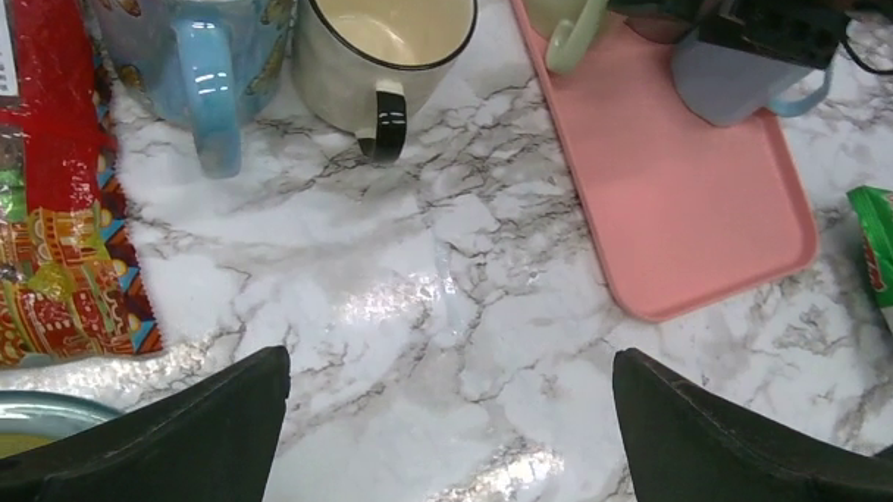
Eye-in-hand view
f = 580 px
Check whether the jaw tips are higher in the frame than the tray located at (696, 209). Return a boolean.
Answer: False
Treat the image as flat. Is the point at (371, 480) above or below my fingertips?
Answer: Below
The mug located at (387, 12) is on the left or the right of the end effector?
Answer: left
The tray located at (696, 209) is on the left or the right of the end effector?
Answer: right
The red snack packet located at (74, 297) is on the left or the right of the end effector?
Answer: left
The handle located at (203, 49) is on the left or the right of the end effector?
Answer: left
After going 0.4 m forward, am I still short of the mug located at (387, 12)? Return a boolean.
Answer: False
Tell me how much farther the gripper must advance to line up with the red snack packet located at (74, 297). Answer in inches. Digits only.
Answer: 3.1
